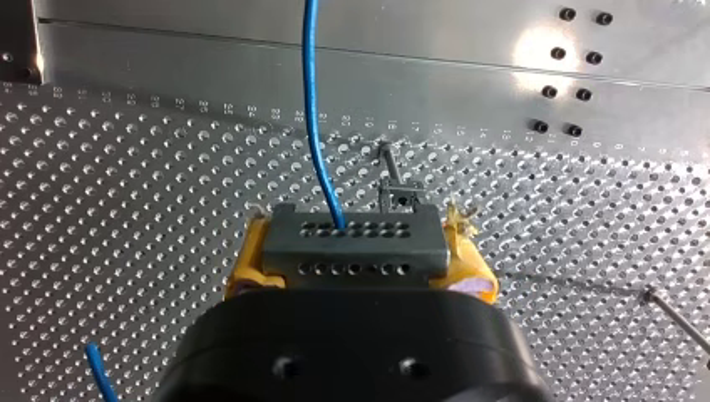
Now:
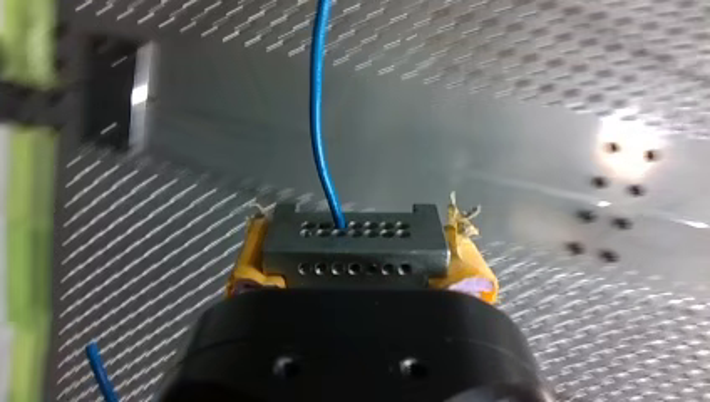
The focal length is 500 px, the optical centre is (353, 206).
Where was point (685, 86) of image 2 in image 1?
out of view
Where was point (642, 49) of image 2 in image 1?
out of view
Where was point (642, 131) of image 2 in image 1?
out of view
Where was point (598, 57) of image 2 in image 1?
out of view
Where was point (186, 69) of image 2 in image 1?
out of view
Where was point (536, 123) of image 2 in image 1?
out of view
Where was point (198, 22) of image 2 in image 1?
out of view
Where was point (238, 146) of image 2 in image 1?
[164, 62]
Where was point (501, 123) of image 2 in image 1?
out of view
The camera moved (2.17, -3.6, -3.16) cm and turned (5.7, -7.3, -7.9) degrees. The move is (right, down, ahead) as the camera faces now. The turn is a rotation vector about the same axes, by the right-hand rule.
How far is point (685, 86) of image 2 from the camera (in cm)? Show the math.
Match in image 1: out of view, so can't triangulate
Depth by eye ≈ 39.7 cm
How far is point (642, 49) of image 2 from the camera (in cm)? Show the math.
Match in image 1: out of view, so can't triangulate
Depth by eye ≈ 39.4 cm
